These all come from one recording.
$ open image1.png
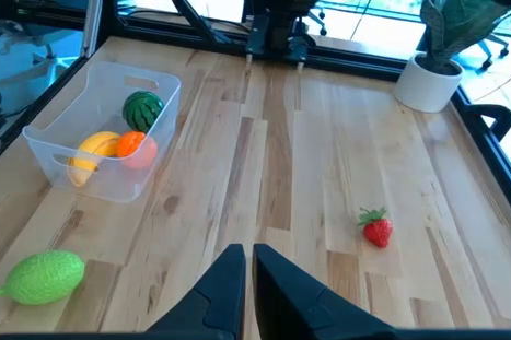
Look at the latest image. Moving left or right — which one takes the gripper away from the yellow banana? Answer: Right.
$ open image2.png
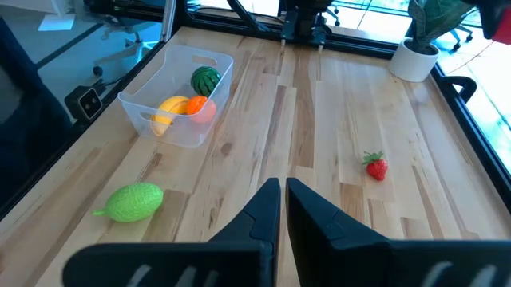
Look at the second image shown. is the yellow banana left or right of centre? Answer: Left.
